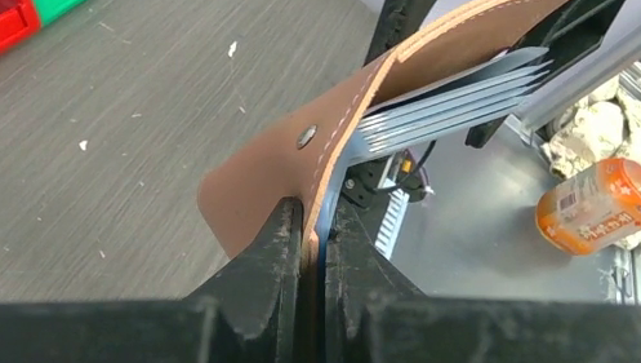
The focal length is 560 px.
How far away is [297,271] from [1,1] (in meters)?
0.52

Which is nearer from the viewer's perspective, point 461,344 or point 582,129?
point 461,344

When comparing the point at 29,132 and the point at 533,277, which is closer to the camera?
the point at 29,132

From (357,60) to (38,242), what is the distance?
1.641 ft

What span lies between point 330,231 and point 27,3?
49.0cm

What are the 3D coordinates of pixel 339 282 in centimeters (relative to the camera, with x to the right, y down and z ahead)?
(0.3, 1.5, 8.8)

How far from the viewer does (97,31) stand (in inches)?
22.70

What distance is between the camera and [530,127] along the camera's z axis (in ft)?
3.10

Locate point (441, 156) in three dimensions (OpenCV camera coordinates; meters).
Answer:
(0.171, -0.035, 0.788)

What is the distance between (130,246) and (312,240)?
413mm

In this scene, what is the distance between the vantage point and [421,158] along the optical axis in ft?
2.49

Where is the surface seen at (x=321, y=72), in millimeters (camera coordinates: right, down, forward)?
(2, -146, 741)

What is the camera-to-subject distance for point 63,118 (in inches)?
20.11

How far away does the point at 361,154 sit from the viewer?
14.2 cm

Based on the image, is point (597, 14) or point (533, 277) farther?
point (533, 277)

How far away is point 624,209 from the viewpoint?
0.73 meters

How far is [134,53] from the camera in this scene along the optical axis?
589mm

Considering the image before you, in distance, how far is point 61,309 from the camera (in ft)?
0.11

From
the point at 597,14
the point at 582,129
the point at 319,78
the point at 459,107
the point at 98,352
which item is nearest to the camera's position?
the point at 98,352

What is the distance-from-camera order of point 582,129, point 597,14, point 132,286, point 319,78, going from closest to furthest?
point 597,14 < point 132,286 < point 319,78 < point 582,129

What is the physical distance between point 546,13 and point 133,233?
42.6cm

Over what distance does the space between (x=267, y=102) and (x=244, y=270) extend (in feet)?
1.90

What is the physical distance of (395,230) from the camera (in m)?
0.67
